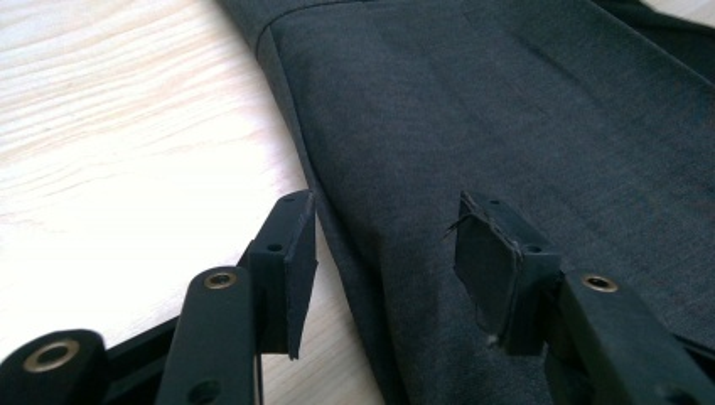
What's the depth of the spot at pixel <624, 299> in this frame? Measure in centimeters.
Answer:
6.4 centimeters.
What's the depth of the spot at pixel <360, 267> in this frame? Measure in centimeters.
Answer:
13.1 centimeters.
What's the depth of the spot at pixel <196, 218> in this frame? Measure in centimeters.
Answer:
14.6 centimeters.
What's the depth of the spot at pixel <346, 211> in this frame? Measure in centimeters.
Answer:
14.3 centimeters.
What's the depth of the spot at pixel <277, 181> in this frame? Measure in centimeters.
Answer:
15.9 centimeters.
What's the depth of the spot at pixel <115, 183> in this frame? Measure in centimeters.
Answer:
15.0 centimeters.
